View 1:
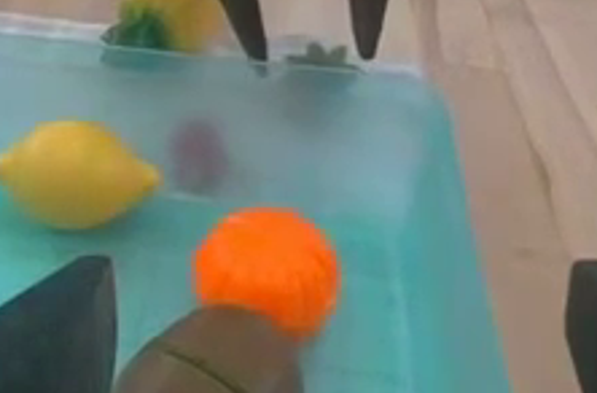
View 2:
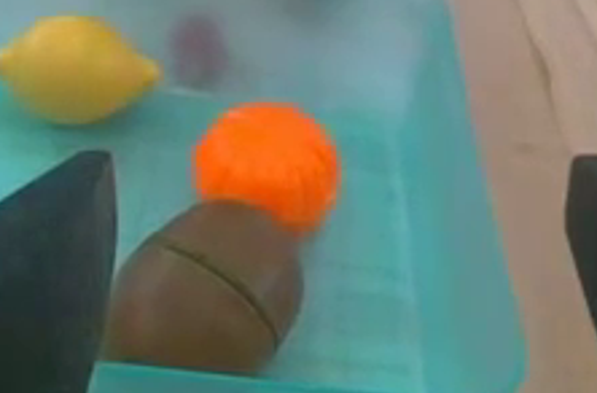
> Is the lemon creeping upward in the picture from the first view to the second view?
Yes.
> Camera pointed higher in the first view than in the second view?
Yes.
